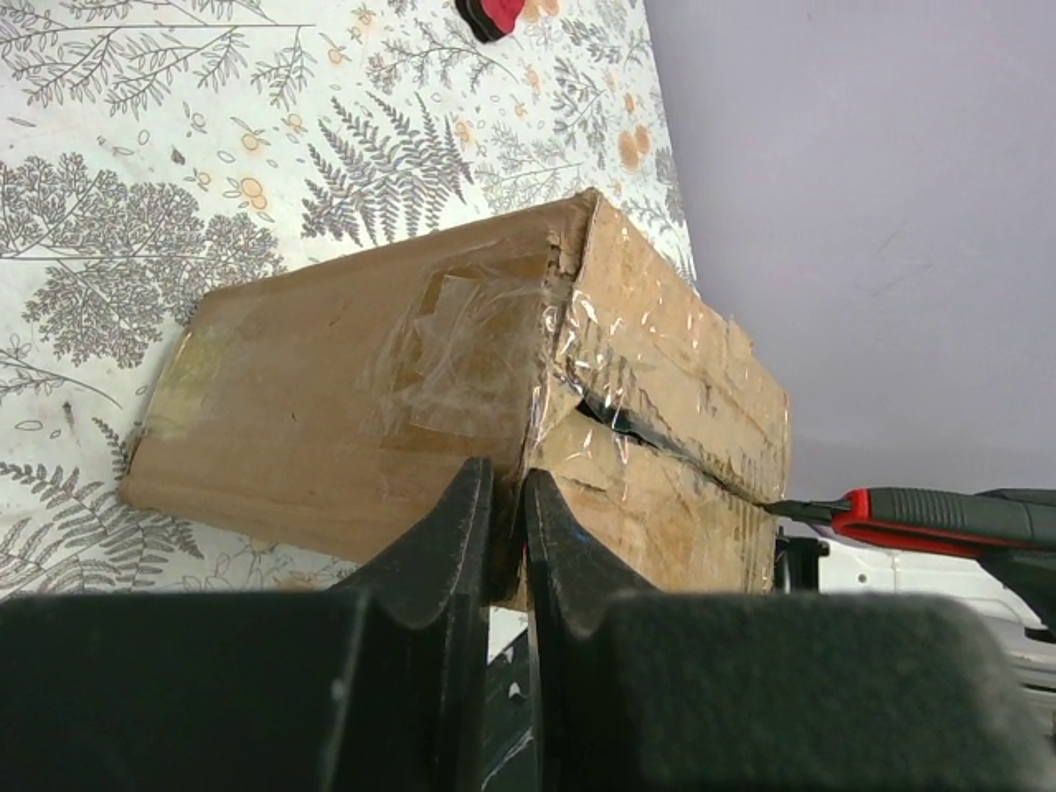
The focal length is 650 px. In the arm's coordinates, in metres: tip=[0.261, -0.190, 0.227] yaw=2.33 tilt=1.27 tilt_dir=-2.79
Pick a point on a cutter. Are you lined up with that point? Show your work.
Cutter: pixel (924, 517)
Spot straight below the gripper: (136, 498)
Gap right in the image ≈ 0.181 m
Gap up in the image ≈ -0.007 m
Image right, in the arm's axes = (cos(yaw), sin(yaw)) = (cos(2.33), sin(2.33)) = (-0.688, 0.725)
Image up, in the arm's axes = (-sin(yaw), cos(yaw)) = (-0.725, -0.688)
Move = gap right × image right + gap up × image up = 0.181 × (-0.688, 0.725) + (-0.007) × (-0.725, -0.688) = (-0.119, 0.136) m
Goal = tip + move = (0.261, -0.190) + (-0.119, 0.136) = (0.142, -0.054) m
Length of the move = √((-0.119)² + 0.136²) = 0.181 m
Lined up (within 0.02 m)? 0.181 ≥ 0.02, so no
